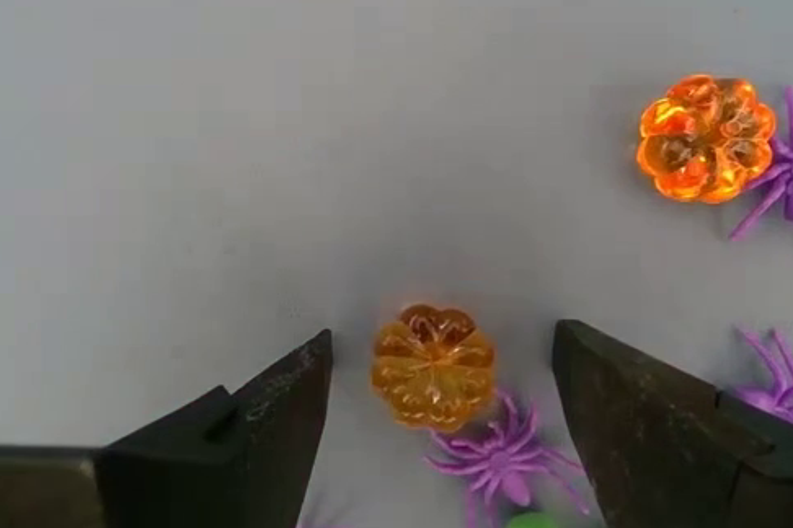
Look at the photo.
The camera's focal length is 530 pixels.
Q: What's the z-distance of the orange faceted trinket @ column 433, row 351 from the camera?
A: Looks like 9.7 centimeters.
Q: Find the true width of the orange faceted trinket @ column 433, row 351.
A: About 2.2 centimeters, judging by the image.
